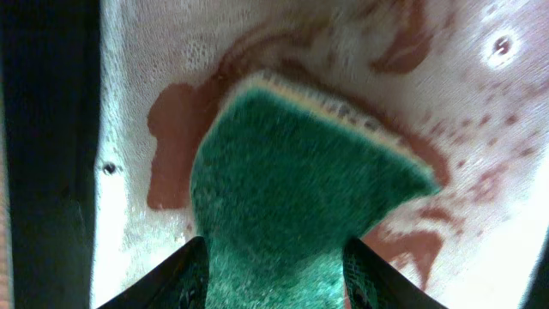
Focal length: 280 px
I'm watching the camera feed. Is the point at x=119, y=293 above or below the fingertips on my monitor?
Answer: below
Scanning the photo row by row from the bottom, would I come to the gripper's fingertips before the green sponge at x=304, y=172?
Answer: yes
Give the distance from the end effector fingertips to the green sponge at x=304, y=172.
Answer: approximately 1.2 inches
